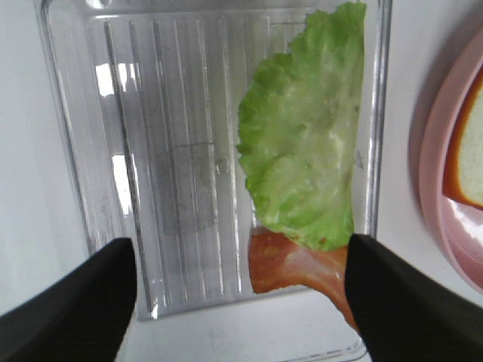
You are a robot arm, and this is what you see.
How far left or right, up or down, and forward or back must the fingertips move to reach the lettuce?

right by 0.025 meters / up by 0.039 meters / forward by 0.050 meters

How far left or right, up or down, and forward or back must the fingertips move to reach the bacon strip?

right by 0.026 meters / down by 0.063 meters / forward by 0.087 meters

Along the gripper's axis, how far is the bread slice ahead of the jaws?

0.095 meters

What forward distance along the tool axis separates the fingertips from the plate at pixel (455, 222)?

0.114 meters

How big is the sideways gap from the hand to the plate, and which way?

right by 0.144 meters

